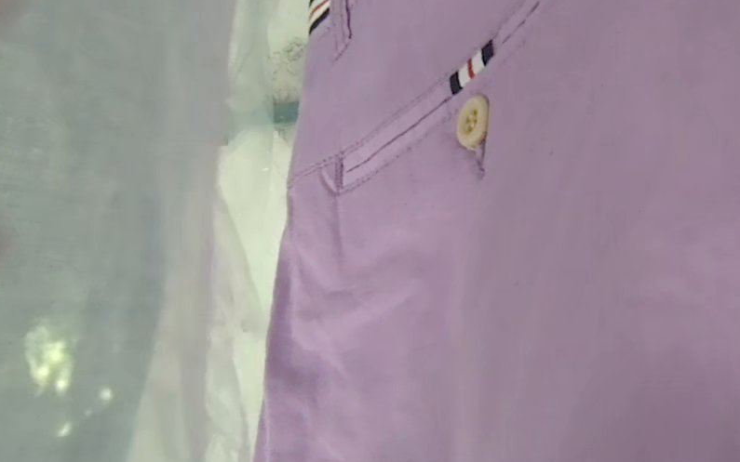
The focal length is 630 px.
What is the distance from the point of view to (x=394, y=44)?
0.698 ft

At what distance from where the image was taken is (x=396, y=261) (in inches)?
7.84

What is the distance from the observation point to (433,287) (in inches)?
7.37

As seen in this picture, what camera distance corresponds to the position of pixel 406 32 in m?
0.208

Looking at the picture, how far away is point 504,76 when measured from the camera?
0.169 m
